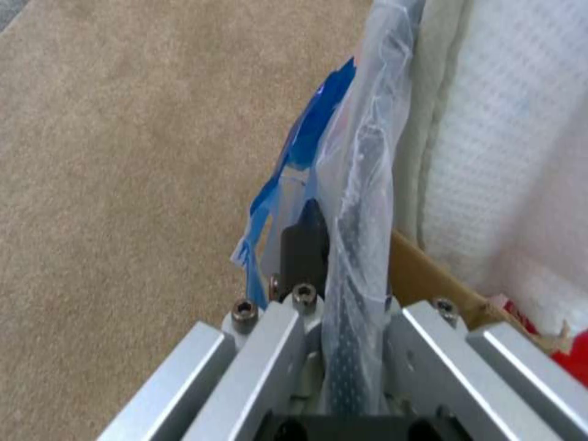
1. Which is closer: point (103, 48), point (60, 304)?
Point (60, 304).
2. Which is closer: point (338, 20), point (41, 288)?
Point (41, 288).
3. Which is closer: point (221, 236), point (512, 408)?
Point (512, 408).
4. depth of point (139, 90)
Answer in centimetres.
48.8cm.
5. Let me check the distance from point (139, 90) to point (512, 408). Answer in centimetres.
55.6cm.
